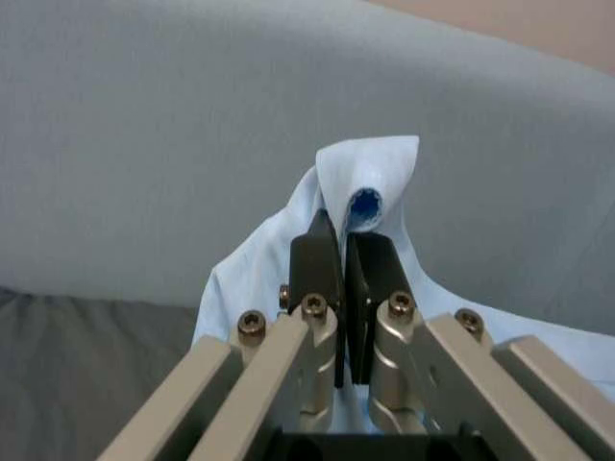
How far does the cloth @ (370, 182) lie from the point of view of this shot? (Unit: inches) 5in
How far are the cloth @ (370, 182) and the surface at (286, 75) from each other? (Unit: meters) 0.32m
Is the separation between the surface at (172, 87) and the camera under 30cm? no
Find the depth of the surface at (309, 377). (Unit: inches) 3in
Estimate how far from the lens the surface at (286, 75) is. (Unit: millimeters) 405mm
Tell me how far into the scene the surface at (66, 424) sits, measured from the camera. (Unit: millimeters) 344mm
